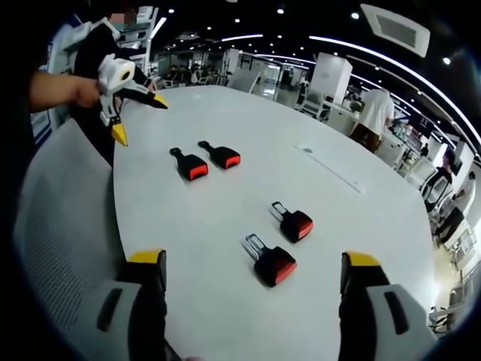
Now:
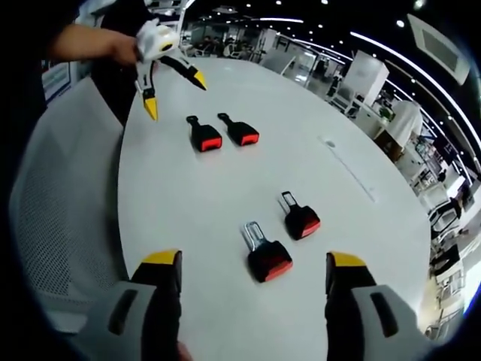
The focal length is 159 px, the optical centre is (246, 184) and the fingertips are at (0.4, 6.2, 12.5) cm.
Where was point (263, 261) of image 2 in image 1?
[270, 267]
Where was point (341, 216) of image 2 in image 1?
[332, 213]
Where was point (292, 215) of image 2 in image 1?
[286, 221]
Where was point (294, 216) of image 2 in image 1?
[287, 222]
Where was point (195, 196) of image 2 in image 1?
[192, 221]
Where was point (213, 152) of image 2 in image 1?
[201, 179]
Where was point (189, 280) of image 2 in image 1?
[199, 295]
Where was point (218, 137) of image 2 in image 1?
[203, 164]
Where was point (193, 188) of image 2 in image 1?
[189, 214]
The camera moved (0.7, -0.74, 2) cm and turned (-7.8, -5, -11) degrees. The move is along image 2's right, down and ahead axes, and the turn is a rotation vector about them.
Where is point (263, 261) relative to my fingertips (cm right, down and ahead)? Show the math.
Same point in image 1: (270, 267)
Lens distortion: too large to triangulate
Depth by eye ~ 18.2 cm
Right of the camera ~ 2.1 cm
Down from the camera ~ 9.7 cm
Offset = (right, down, depth) - fingertips = (2.1, 9.7, 18.2) - (0.4, 6.2, 12.5) = (1.7, 3.5, 5.7) cm
Between the fingers? no
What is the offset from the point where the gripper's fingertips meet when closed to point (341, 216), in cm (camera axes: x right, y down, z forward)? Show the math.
Same point in image 1: (332, 213)
Lens distortion: too large to triangulate
Depth by eye ~ 29.0 cm
Right of the camera ~ 20.2 cm
Down from the camera ~ 6.8 cm
Offset = (right, down, depth) - fingertips = (20.2, 6.8, 29.0) - (0.4, 6.2, 12.5) = (19.8, 0.6, 16.5) cm
Between the fingers? no
